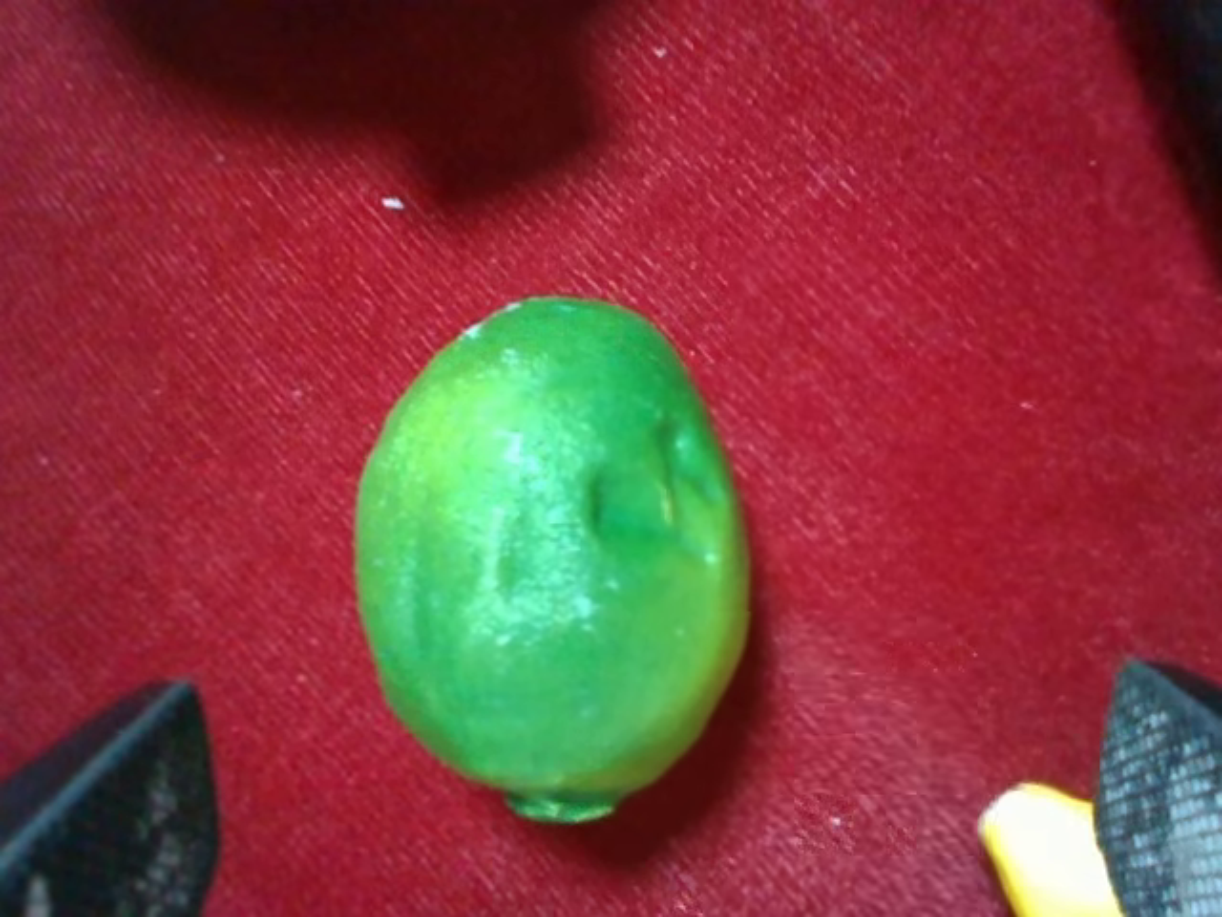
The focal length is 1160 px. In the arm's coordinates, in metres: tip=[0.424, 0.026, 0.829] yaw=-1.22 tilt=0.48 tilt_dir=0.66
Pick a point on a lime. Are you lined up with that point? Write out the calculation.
Lime: at (554, 545)
Going straight down, the gripper lands at: (673, 688)
Gap right in the picture ≈ -0.016 m
Gap up in the picture ≈ 0.020 m
Picture right, in the arm's axes = (cos(yaw), sin(yaw)) = (cos(-1.22), sin(-1.22)) = (0.344, -0.939)
Picture up, in the arm's axes = (-sin(yaw), cos(yaw)) = (0.939, 0.344)
Move = gap right · picture right + gap up · picture up = -0.016 · (0.344, -0.939) + 0.020 · (0.939, 0.344) = (0.013, 0.022) m
Target = tip + move = (0.424, 0.026) + (0.013, 0.022) = (0.437, 0.048) m
Distance to move = √(0.013² + 0.022²) = 0.026 m
Lined up (within 0.02 m)? 0.026 ≥ 0.02, so no
